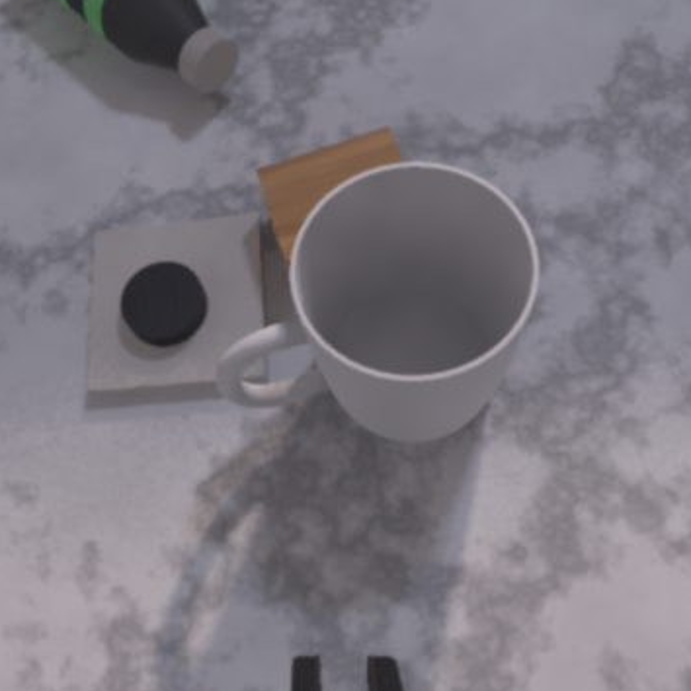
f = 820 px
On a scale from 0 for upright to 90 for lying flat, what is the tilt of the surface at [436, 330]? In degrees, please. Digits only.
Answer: 90
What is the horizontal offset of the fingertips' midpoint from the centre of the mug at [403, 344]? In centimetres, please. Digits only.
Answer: 13
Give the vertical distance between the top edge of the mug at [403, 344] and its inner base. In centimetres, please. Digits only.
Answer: 9
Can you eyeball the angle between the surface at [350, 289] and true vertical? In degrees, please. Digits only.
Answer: 6
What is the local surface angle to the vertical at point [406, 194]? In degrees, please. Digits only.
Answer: 1
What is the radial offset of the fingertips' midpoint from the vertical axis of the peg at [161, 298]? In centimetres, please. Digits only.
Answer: 19
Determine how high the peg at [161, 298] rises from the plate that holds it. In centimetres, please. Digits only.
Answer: 1
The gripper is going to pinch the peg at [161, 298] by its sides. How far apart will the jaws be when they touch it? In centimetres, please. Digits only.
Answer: 4
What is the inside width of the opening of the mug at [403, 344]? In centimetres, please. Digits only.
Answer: 8
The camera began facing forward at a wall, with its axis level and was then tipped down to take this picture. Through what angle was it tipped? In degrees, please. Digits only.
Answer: 67
